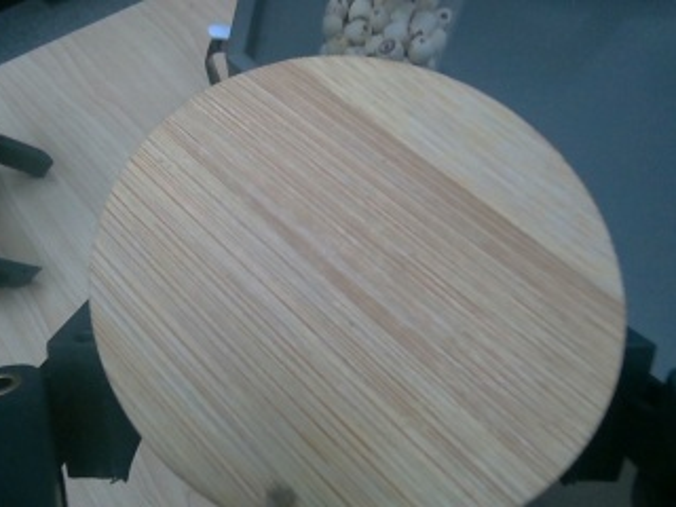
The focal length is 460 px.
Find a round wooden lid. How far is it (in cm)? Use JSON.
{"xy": [360, 303], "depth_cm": 6.1}
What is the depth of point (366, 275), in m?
0.062
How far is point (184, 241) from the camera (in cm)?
6.5
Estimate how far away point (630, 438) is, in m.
0.074
